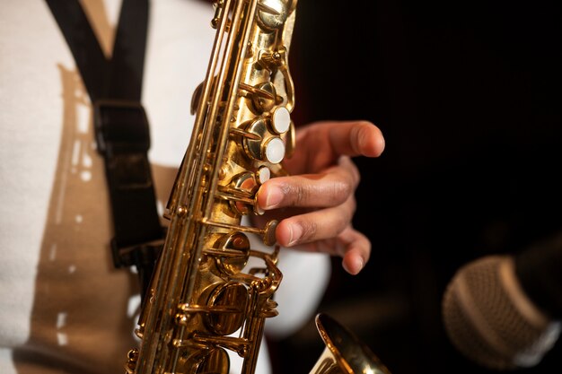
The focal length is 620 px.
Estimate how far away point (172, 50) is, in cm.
23.5
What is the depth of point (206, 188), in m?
0.177
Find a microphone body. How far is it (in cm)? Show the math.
Location: (498, 315)
Opposite edges: (457, 272), (540, 359)
Apparent size = sqrt((540 - 457)**2 + (359 - 272)**2) = 120 px
Real size ~ 5.2 cm
Distance from the camera = focal length * real size / apparent size = 620 * 5.2 / 120 = 26.9 cm
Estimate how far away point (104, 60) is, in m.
0.218
